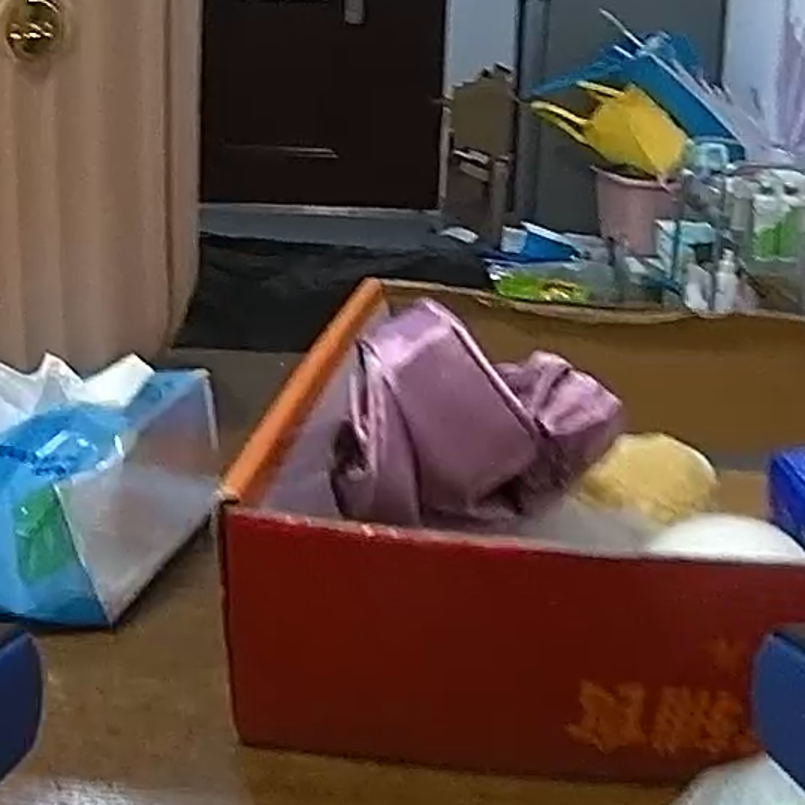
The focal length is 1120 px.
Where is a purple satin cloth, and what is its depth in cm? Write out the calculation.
Position in the image: (452, 437)
Endpoints: (352, 400), (598, 458)
Size in the image = sqrt((598 - 352)^2 + (458 - 400)^2) = 253 px
Actual size ≈ 6.3 cm
Depth = focal length * actual size / size in the image = 1120 * 6.3 / 253 = 27.9 cm
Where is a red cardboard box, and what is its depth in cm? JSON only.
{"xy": [427, 647], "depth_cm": 26.2}
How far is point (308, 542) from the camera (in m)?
0.258
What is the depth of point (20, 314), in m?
0.455
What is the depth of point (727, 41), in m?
2.837
